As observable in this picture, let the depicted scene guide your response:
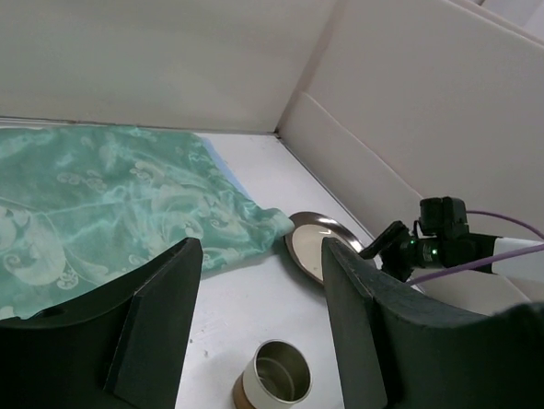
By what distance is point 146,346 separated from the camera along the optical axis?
89 millimetres

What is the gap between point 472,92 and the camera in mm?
768

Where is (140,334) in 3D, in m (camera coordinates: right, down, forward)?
(-0.031, 0.031, 0.085)

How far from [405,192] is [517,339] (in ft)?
3.032

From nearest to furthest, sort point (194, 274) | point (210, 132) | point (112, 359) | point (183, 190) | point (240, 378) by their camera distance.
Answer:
point (112, 359)
point (194, 274)
point (240, 378)
point (183, 190)
point (210, 132)

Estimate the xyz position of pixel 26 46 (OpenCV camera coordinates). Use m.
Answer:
(-0.414, -0.266, 0.601)

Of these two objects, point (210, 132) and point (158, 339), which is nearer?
point (158, 339)

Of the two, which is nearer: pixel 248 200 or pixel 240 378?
pixel 240 378

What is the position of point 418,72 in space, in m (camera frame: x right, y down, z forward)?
(0.347, -0.313, 0.845)

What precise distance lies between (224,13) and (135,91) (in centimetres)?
25.6

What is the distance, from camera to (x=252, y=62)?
0.919m

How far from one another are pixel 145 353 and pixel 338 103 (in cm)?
100.6

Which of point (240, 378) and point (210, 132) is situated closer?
point (240, 378)

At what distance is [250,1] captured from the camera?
2.613 feet

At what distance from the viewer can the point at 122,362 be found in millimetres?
75

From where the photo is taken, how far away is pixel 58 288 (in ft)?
1.454

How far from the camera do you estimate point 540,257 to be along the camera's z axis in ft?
1.551

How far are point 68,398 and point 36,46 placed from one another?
728mm

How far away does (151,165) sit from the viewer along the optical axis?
695 mm

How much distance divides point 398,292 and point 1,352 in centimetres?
7.7

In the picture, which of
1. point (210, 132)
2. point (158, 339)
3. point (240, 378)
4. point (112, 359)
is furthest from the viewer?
point (210, 132)

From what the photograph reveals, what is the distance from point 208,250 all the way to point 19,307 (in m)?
0.277

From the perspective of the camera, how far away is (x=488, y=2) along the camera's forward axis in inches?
56.22
